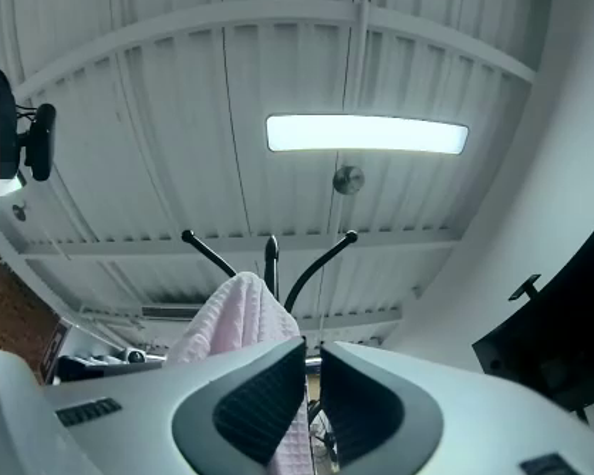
Input: What's the depth to the spot at <148, 191>?
Output: 1.61 metres
Input: The spot at <154, 140> from the spot at <385, 278>, distance?
Output: 2.81 metres
Input: what is distance of the spot at <154, 140> to the camera
Output: 1.33 metres
Input: Camera distance of the spot at <247, 117>?
Output: 1.29 metres
Input: So which is further, the spot at <385, 278> or the spot at <235, 199>?
Output: The spot at <385, 278>
Input: Estimate the distance between the camera and the spot at <508, 226>.
Output: 1.31 metres
Input: Work out how far the spot at <495, 263> is from the spot at <508, 226>.
Output: 0.36 metres
Input: Tell me if the spot at <495, 263> is beyond 3 metres from the camera. True or false?
Output: False
